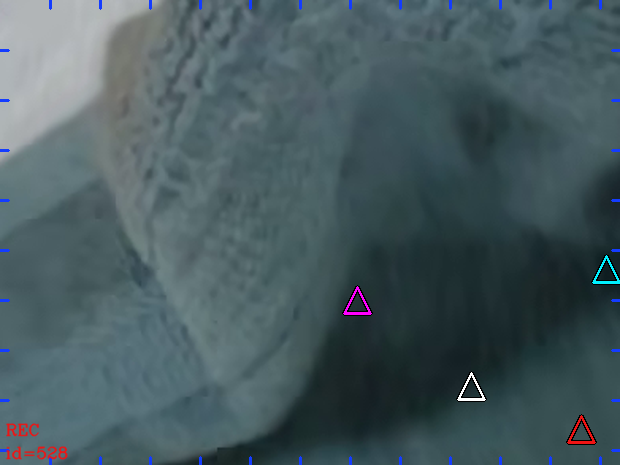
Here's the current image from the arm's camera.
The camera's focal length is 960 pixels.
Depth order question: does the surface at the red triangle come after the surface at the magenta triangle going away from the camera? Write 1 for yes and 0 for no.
0
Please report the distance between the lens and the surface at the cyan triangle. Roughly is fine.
About 5 inches.
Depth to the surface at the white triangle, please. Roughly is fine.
About 6 inches.
